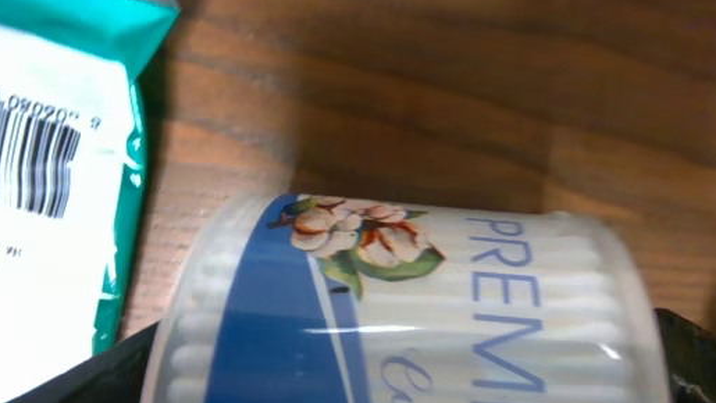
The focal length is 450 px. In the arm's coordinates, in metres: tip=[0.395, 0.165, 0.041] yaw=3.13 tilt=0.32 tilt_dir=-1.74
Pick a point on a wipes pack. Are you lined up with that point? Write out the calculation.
Wipes pack: at (27, 161)
Going straight down, the gripper lands at: (402, 279)
Offset right in the picture: about -0.099 m
Offset up in the picture: about 0.039 m
Picture right, in the arm's axes = (cos(yaw), sin(yaw)) = (cos(3.13), sin(3.13)) = (-1.000, 0.012)
Picture up, in the arm's axes = (-sin(yaw), cos(yaw)) = (-0.012, -1.000)
Move = offset right * picture right + offset up * picture up = -0.099 * (-1.000, 0.012) + 0.039 * (-0.012, -1.000) = (0.099, -0.040) m
New position = tip + move = (0.395, 0.165) + (0.099, -0.040) = (0.494, 0.125) m
Distance to move = sqrt(0.099^2 + (-0.040)^2) = 0.107 m
Lined up (within 0.02 m)? 0.107 >= 0.02, so no
